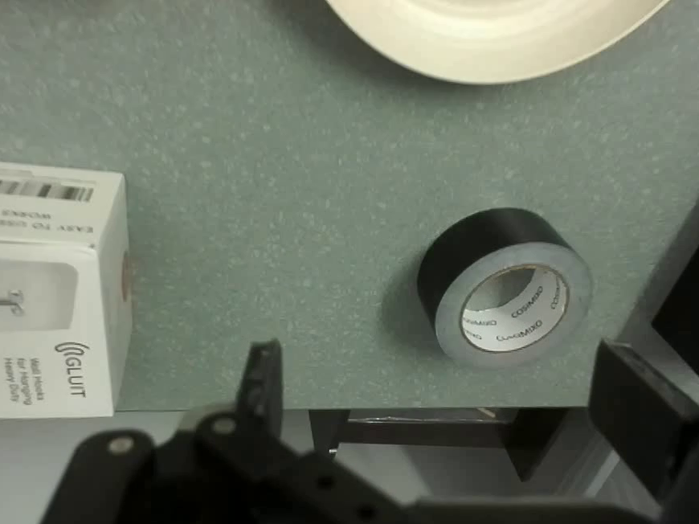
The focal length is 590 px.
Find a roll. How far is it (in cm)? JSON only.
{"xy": [495, 314], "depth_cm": 48.1}
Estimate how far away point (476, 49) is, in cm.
34.7
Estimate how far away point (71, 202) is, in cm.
34.1
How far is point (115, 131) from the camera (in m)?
0.367
